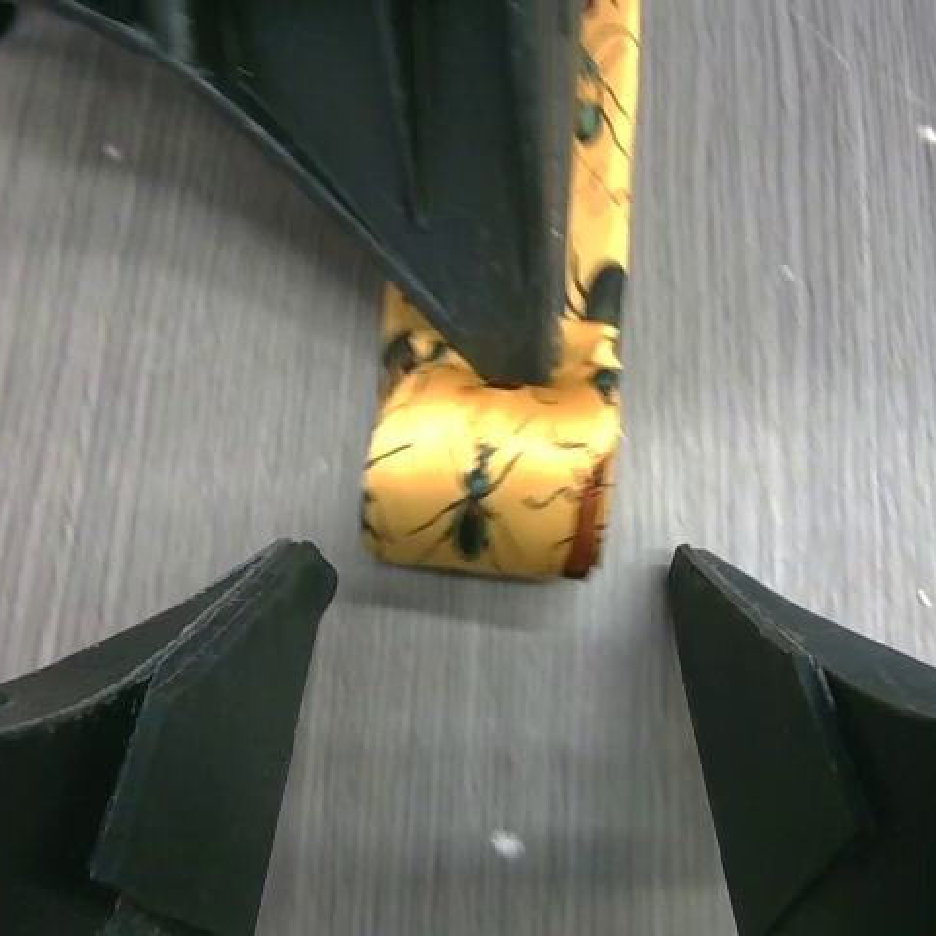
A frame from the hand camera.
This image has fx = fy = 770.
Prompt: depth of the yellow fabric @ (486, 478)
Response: Approx. 133 millimeters

